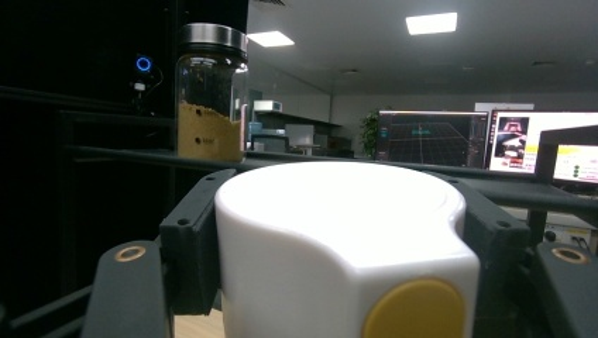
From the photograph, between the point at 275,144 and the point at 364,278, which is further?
the point at 275,144

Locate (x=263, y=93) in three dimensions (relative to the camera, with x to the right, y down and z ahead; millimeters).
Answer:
(-613, -1290, 5220)

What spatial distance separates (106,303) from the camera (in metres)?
0.060

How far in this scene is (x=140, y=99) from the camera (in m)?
1.308

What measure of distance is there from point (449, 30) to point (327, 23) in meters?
1.322

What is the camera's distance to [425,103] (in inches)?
190.05

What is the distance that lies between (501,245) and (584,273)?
15 millimetres

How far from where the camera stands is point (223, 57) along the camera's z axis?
0.222m

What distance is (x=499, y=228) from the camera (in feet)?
0.241

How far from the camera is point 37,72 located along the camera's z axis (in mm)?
1001

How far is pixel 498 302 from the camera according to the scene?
75 mm

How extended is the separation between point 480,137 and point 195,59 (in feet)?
6.194

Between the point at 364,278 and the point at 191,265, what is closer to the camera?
the point at 364,278

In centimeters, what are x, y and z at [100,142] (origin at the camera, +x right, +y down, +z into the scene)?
(-78.5, -10.5, 120.8)

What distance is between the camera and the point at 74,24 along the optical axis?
1.082 meters

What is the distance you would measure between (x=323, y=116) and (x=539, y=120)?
3800 mm

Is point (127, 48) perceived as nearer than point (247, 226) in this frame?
No
